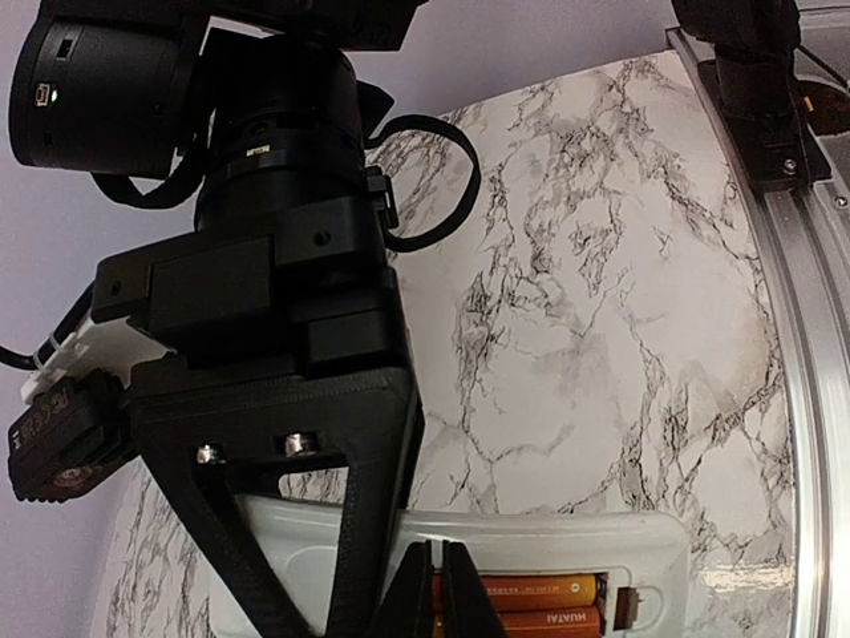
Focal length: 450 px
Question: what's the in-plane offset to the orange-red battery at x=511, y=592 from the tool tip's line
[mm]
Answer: 18 right, then 10 down

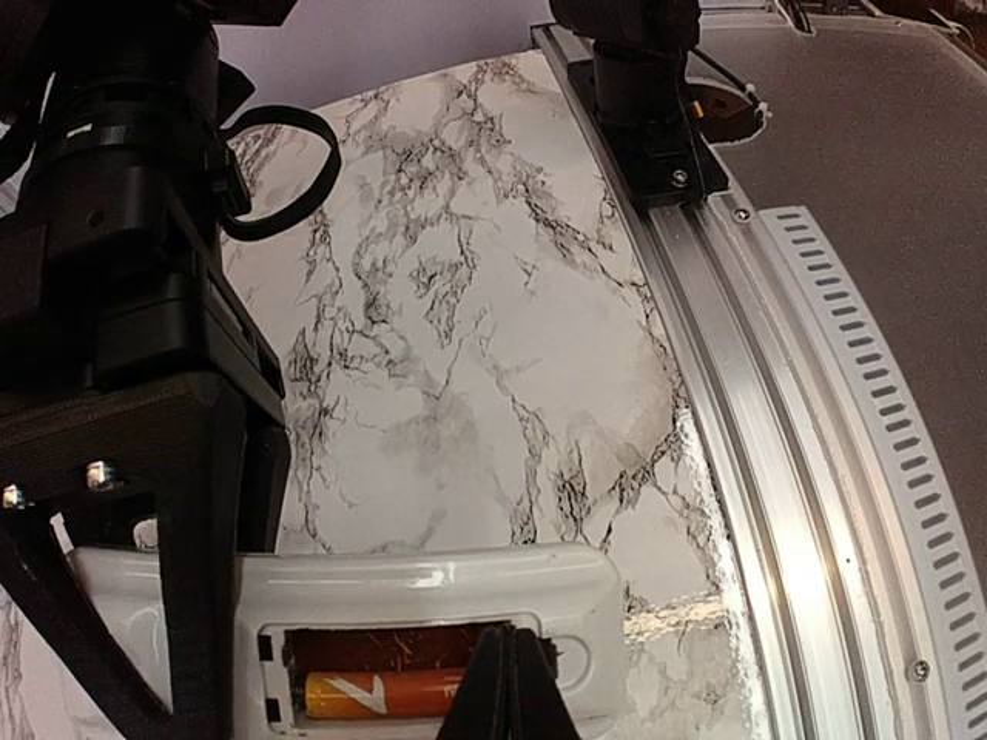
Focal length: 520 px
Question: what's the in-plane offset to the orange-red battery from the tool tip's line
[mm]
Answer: 20 left, then 7 down

